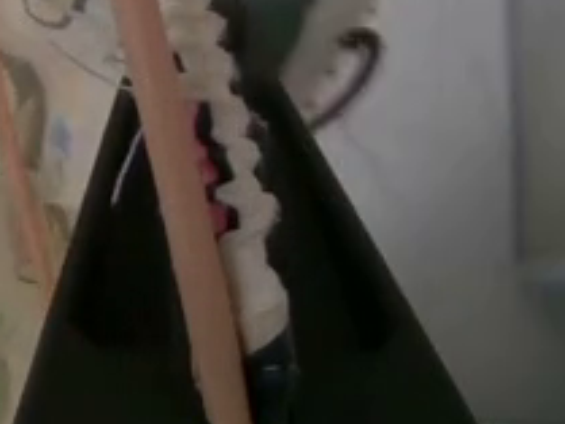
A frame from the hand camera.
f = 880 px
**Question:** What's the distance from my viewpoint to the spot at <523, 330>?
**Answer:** 1509 millimeters

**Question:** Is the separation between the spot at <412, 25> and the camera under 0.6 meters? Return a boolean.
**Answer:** false

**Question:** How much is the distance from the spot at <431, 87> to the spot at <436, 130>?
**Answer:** 68 millimeters

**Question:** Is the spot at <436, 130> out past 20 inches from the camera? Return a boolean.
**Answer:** true

